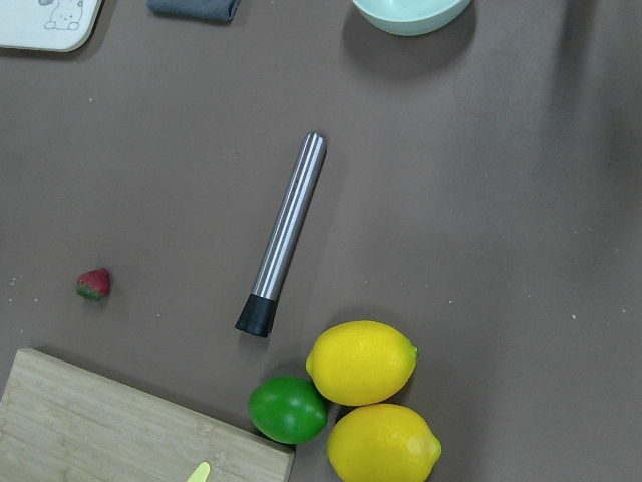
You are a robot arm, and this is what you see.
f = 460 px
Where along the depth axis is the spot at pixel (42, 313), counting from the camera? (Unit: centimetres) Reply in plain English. The camera is separated from the spot at pixel (42, 313) by 52.8 centimetres.
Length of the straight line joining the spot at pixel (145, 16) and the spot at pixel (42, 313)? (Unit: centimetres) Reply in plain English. Straight-line distance, the spot at pixel (145, 16) to the spot at pixel (42, 313): 38.0 centimetres.
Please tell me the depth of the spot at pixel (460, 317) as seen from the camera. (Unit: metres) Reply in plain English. In this image, the depth of the spot at pixel (460, 317) is roughly 0.405 metres.
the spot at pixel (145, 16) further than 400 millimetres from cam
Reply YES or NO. YES
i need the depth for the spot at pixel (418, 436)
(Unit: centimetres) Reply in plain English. The estimated depth of the spot at pixel (418, 436) from the camera is 34.7 centimetres.
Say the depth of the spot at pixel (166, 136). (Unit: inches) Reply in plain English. Measured from the camera, the spot at pixel (166, 136) is 20.9 inches away.
